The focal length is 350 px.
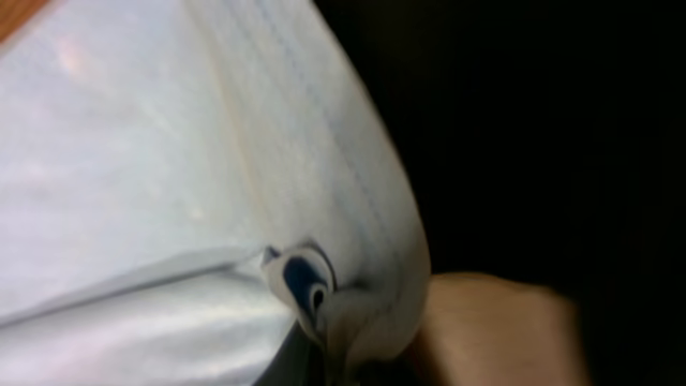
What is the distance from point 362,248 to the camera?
0.108 m

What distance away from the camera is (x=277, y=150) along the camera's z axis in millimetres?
116

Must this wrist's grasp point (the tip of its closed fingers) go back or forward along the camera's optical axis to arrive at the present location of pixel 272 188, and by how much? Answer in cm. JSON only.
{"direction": "forward", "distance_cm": 2.3}

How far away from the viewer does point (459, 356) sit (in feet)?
0.352

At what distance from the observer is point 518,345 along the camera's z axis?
10.3cm

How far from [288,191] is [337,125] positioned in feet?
0.087

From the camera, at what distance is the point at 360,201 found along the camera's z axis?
0.350 feet

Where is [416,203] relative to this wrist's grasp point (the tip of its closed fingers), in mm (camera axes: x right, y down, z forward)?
(24, -31, 13)

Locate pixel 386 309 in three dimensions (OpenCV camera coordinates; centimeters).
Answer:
(1.4, 3.6, 10.6)

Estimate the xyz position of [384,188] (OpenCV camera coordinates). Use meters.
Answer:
(0.013, -0.001, 0.106)

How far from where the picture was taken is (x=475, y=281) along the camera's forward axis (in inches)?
4.16

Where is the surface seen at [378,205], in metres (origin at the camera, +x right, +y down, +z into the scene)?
(0.012, 0.004, 0.106)

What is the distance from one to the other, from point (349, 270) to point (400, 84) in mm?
59

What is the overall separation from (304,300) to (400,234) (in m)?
0.038

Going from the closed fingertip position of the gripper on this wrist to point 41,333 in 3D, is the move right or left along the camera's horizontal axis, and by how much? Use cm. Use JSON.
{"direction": "left", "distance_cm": 13.2}

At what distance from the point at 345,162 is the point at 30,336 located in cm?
16.5

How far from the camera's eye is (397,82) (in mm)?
104

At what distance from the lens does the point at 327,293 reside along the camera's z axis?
0.362 feet

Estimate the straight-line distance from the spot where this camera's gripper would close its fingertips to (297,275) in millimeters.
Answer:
26

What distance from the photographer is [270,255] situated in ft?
0.404

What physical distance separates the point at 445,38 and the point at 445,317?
0.083 metres

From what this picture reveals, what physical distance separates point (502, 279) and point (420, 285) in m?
0.024
